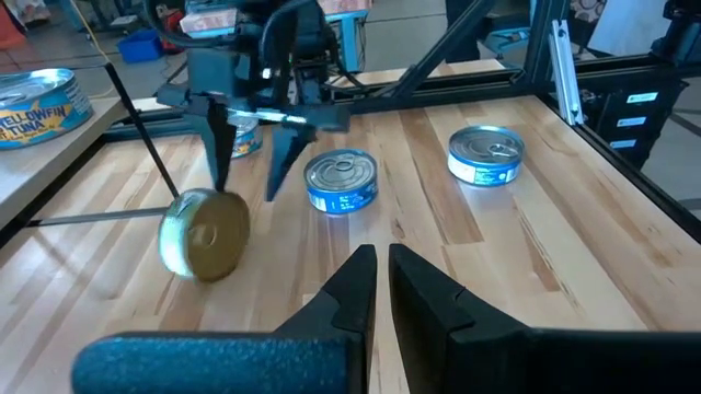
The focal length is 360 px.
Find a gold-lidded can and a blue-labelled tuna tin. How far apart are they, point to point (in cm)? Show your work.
Gold-lidded can: pixel (205, 223), depth ≈ 31.1 cm
Blue-labelled tuna tin: pixel (342, 170), depth ≈ 41.0 cm
Difference across the image ≈ 13.0 cm
Depth difference = 41.0 - 31.1 = 9.9 cm
Distance = √(difference across the image² + depth difference²) = √(13.0² + 9.9²) = 16.3 cm
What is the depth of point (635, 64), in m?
0.597
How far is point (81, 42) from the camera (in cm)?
401.1
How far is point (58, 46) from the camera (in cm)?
397.2
